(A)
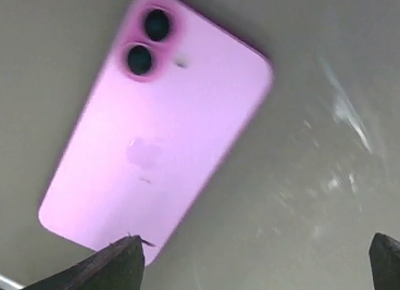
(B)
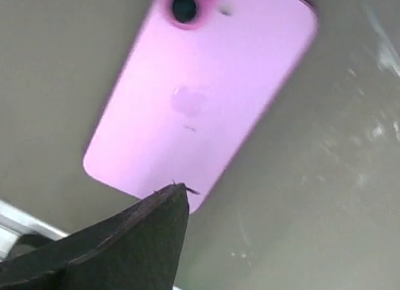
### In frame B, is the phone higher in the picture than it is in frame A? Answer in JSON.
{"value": "yes"}

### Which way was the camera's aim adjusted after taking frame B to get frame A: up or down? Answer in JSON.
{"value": "up"}

